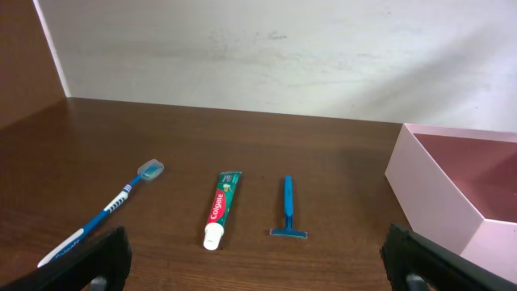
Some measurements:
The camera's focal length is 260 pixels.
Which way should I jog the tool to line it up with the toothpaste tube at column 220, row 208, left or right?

Left.

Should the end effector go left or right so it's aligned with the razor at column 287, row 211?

Right.

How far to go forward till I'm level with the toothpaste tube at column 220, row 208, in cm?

17.9cm.

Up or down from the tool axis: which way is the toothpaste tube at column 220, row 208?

Down.

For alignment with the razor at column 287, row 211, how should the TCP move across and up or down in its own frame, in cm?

3.5cm to the right and 14.1cm down.

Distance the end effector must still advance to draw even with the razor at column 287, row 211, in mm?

183mm.

